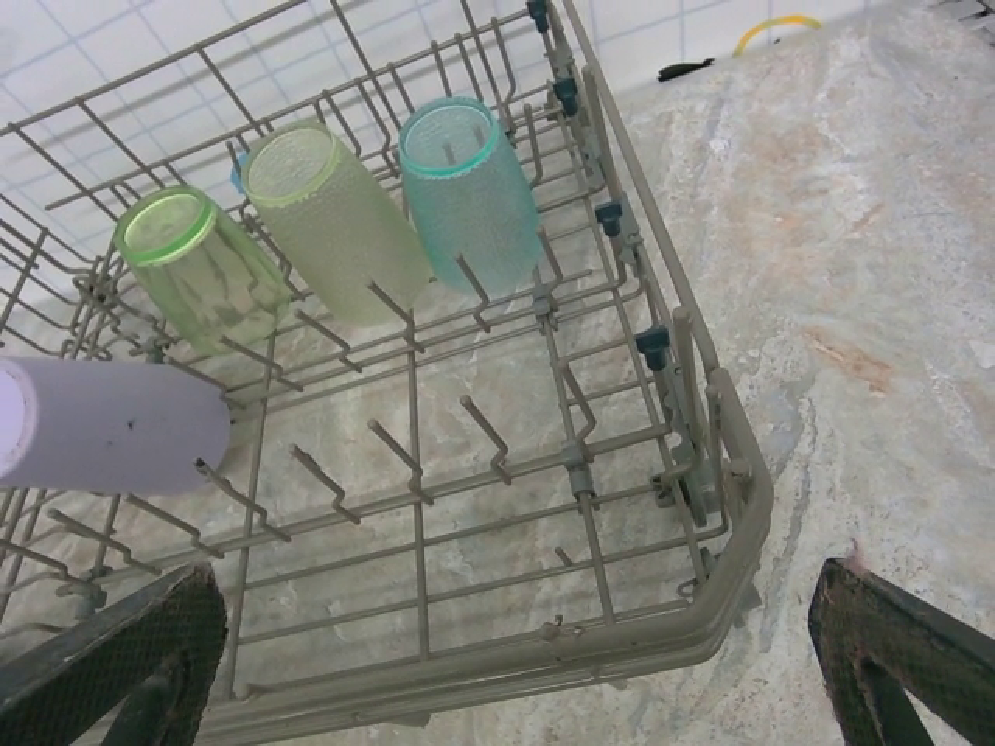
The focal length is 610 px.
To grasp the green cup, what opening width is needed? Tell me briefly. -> About 7.3 centimetres.
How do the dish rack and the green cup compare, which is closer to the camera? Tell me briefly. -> The dish rack, it seems.
